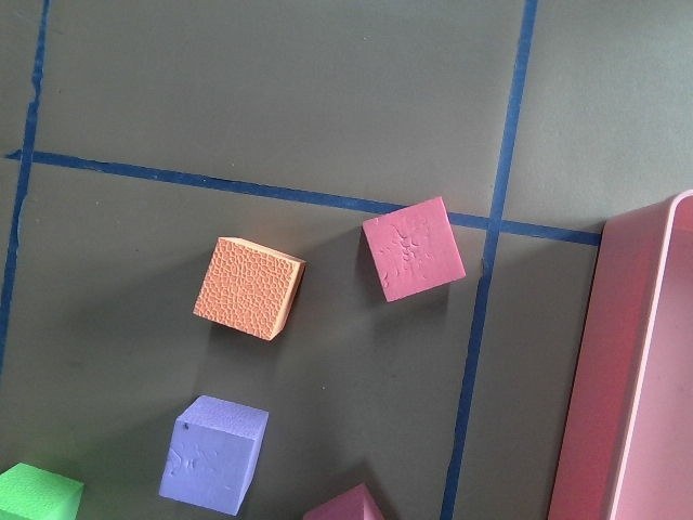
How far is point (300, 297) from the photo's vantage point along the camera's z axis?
16.55 inches

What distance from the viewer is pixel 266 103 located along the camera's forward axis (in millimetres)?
418

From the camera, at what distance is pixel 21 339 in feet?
1.41

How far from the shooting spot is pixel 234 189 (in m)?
0.42

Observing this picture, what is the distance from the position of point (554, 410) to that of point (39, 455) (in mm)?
441

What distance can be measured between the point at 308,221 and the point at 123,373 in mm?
204

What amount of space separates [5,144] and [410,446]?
1.408 ft

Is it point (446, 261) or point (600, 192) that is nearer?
point (446, 261)

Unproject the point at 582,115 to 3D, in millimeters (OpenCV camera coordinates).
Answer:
(192, -117, 410)

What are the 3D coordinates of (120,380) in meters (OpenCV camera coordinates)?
(-0.194, 0.104, 0.427)

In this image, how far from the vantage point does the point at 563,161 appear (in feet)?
1.35

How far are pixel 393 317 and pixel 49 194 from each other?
1.018 feet

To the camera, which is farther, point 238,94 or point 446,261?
point 238,94

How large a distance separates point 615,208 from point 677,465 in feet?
0.72

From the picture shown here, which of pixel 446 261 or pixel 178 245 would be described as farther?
pixel 178 245

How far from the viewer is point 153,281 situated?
424 millimetres

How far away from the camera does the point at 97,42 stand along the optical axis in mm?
421

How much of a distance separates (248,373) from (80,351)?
0.477ft

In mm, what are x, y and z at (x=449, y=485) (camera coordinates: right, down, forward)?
(86, 191, 421)

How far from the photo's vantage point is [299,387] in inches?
16.63

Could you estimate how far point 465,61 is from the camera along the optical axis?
412mm
